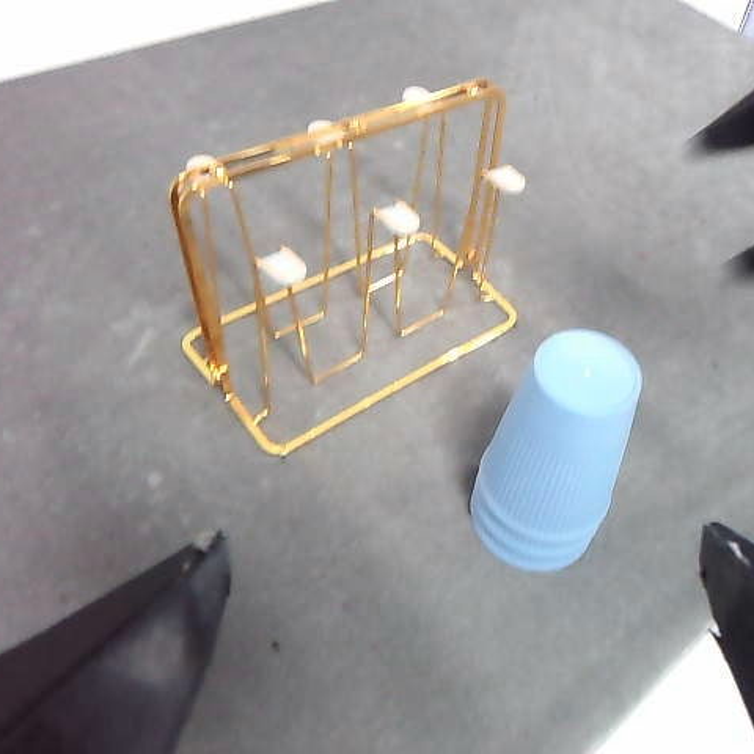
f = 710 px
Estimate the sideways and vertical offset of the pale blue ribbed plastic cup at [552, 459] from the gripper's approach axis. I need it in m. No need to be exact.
0.04 to the right, then 0.10 down
